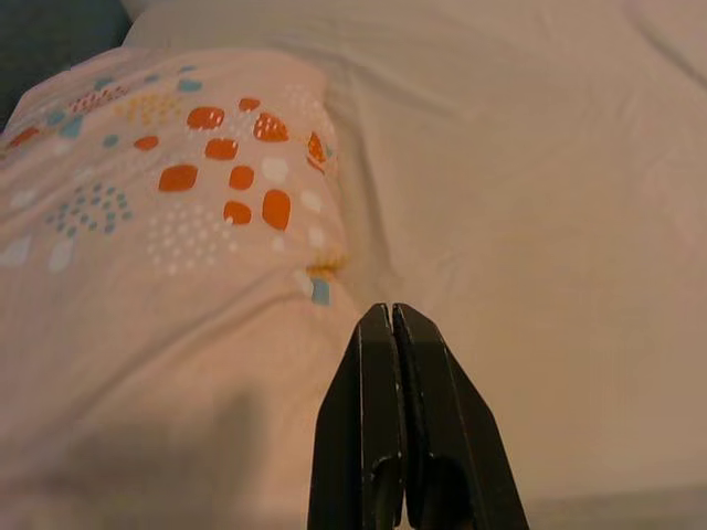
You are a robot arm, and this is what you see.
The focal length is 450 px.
How much further away from here is the spot at (136,317) than the spot at (253,498)?
Answer:
3.8 cm
Kindly provide the distance between the spot at (253,498) and the spot at (433,382).
Answer:
21.7 cm
The spot at (570,220) — depth?
Answer:
46.3 cm
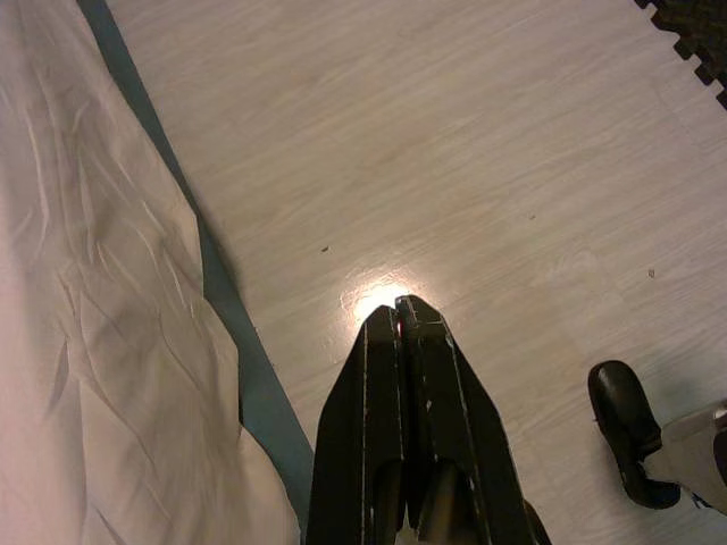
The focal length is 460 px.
Kindly provide the distance between the spot at (387,220) and the spot at (615,78).
Answer:
44.8 cm
The spot at (623,358) — depth?
Answer:
66.3 cm
